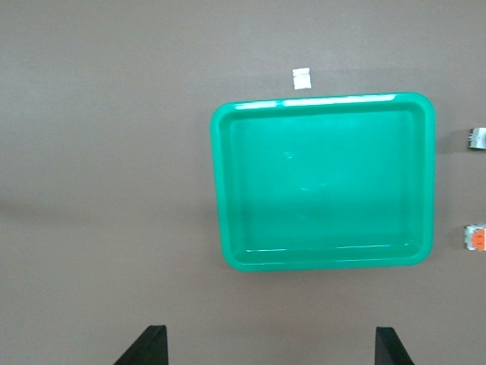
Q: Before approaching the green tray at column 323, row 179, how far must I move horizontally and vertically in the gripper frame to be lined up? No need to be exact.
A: right: 56 millimeters and up: 61 millimeters
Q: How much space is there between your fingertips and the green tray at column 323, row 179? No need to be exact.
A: 421 millimeters
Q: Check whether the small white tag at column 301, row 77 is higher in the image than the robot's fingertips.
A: yes
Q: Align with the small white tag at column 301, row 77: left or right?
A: right
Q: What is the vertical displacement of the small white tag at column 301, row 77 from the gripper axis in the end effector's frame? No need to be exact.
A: up: 216 millimeters
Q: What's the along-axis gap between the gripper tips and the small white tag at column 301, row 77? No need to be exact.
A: 390 millimeters
